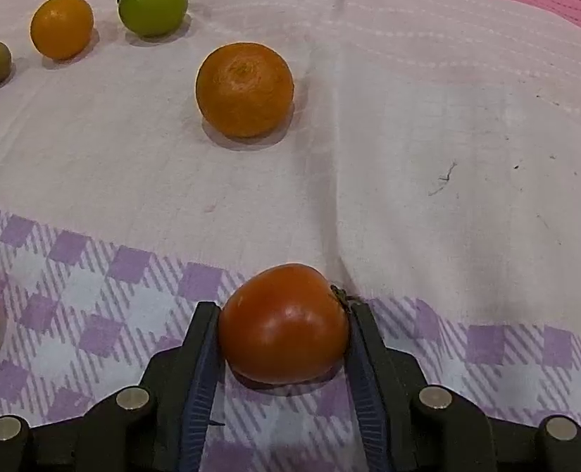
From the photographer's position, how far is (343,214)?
0.146 meters

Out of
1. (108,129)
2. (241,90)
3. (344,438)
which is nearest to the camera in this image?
(344,438)

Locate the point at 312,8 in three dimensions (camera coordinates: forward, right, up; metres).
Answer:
(0.217, 0.013, 0.126)

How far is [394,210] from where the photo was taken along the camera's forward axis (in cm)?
14.7

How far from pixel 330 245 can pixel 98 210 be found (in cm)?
8.4

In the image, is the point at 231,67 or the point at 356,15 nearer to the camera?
the point at 231,67

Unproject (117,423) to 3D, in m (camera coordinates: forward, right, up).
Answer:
(0.071, -0.032, -0.036)

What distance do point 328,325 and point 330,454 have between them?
3.8 centimetres

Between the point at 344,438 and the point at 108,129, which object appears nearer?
the point at 344,438

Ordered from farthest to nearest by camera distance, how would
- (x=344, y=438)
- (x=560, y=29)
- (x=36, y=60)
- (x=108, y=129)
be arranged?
(x=560, y=29)
(x=36, y=60)
(x=108, y=129)
(x=344, y=438)

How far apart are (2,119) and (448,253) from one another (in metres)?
0.206

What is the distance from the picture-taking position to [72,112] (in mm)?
173

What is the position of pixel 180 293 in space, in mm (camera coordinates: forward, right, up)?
(132, -34, -18)

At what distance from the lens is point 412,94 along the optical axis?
0.179 m

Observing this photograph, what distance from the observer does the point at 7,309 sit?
126mm

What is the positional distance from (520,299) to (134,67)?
0.194 meters

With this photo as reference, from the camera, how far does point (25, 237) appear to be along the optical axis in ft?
0.458

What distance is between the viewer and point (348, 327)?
11.0 centimetres

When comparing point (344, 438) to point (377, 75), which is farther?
point (377, 75)

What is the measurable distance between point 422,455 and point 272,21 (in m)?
0.209

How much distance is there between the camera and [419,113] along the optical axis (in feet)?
0.567

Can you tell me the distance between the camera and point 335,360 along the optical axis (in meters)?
0.108

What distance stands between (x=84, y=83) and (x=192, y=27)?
0.211 ft
